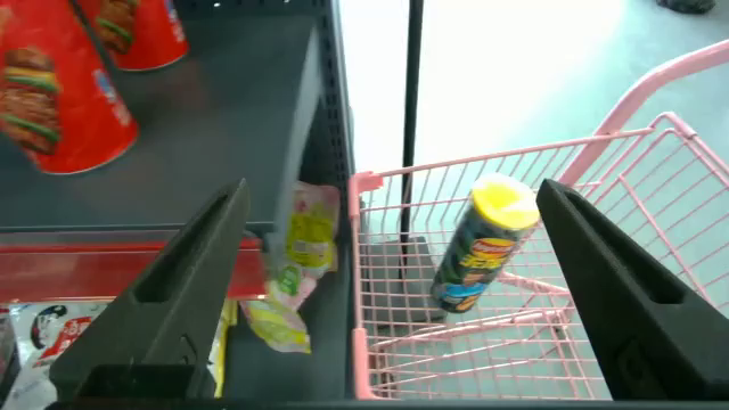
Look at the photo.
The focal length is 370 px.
Between the yellow lid at (506, 203) and pixel (690, 304), which is at greater depth? Checking the yellow lid at (506, 203) against pixel (690, 304), the farther from the camera turns out to be the yellow lid at (506, 203).
how far away is pixel (191, 256) from the camera in this shot From the viewpoint of this photo, pixel (191, 256) is 8.9 centimeters away.
Which is at a greater distance from the camera, pixel (621, 85) or pixel (661, 310)? Ranking pixel (621, 85) and pixel (661, 310) by depth, the farther comes out as pixel (621, 85).
How far off is pixel (188, 316) from whoever took this picture? The distance from the camera to pixel (188, 316) is 7.9 centimeters.
Find the distance between pixel (643, 354) and the camera. In camera coordinates, pixel (643, 354) has a depth of 7.4 centimeters.
